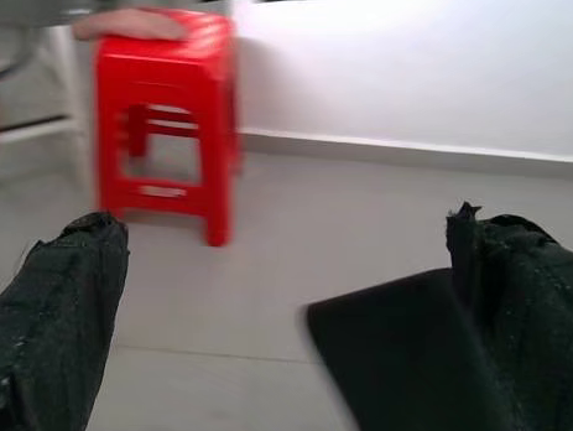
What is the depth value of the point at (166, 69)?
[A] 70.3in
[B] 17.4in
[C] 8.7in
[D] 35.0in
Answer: D
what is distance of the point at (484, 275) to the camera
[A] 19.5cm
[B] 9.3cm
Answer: B
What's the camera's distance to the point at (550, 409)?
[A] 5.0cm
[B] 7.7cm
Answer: B
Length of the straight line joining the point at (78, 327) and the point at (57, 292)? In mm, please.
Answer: 7mm
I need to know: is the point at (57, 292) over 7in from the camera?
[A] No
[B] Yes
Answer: A
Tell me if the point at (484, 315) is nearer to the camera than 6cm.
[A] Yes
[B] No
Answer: B
